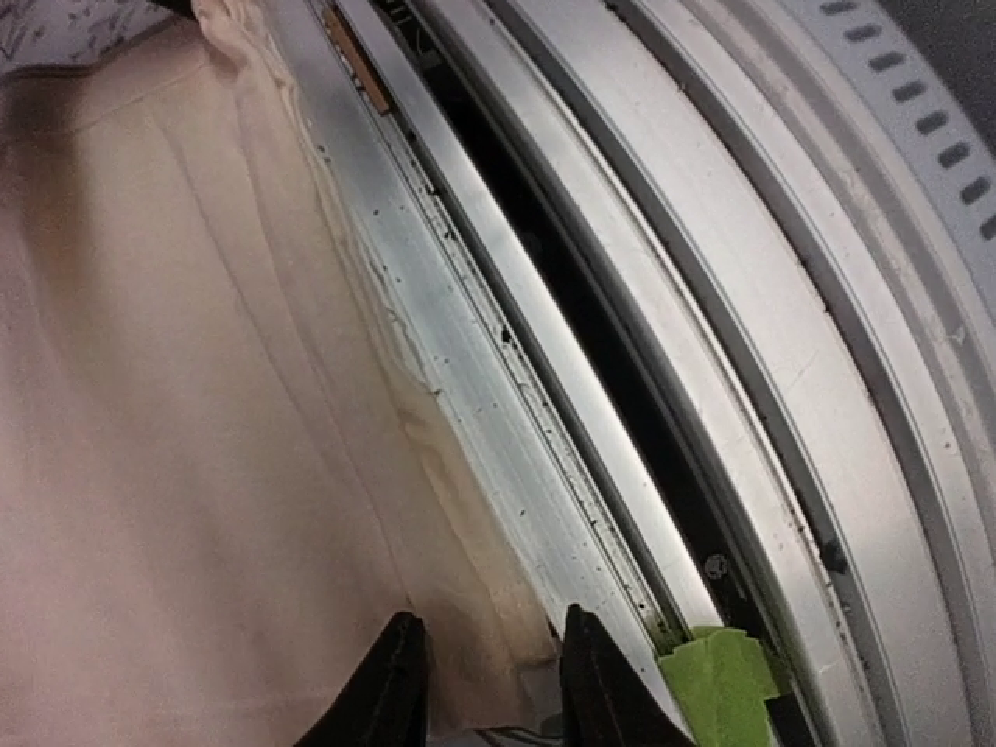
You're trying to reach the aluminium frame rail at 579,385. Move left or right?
Right
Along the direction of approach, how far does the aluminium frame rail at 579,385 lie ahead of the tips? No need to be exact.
About 5 centimeters
